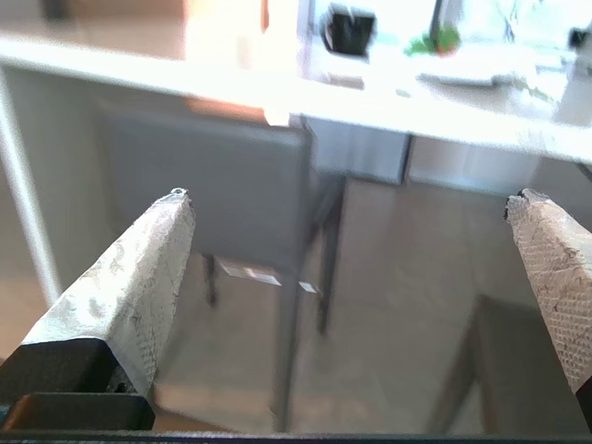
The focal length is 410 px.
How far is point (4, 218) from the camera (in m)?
1.654
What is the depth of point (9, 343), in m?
1.131
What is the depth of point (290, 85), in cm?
55.8
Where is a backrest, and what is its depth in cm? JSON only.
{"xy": [233, 159], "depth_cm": 59.8}
